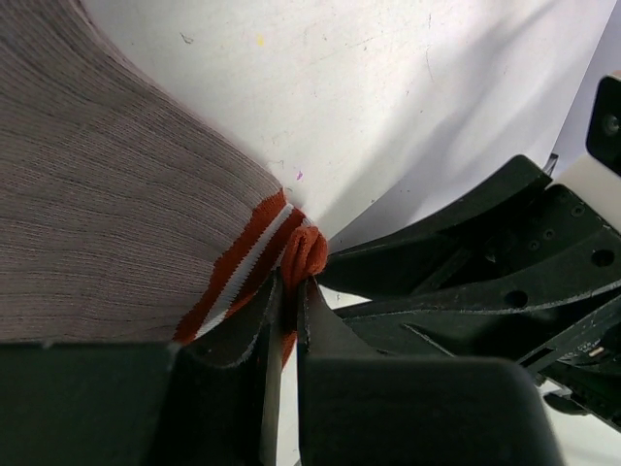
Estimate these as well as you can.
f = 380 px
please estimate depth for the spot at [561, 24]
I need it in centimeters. The spot at [561, 24] sits about 30.3 cm away.
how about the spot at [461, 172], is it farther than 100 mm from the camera yes
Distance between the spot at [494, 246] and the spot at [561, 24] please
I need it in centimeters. They're about 23.4 cm apart.
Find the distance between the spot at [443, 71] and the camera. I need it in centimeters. The camera is 19.5 cm from the spot at [443, 71].
